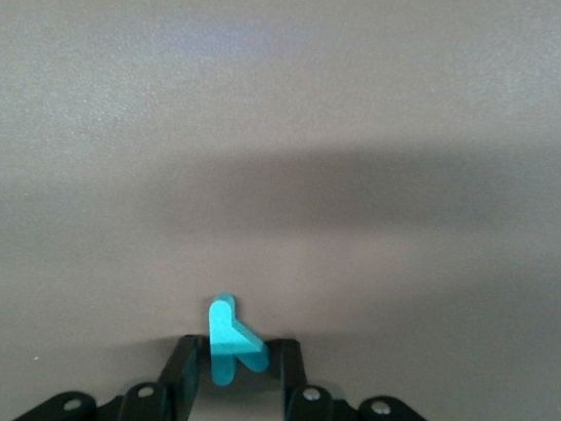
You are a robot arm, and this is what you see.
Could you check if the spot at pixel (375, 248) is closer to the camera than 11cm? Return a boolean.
false
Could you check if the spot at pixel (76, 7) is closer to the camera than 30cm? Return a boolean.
true
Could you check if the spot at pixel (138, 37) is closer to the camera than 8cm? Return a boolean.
false
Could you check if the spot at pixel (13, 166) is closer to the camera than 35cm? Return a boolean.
true
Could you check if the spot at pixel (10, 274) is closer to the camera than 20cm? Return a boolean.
true
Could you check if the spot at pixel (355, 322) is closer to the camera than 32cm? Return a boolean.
true
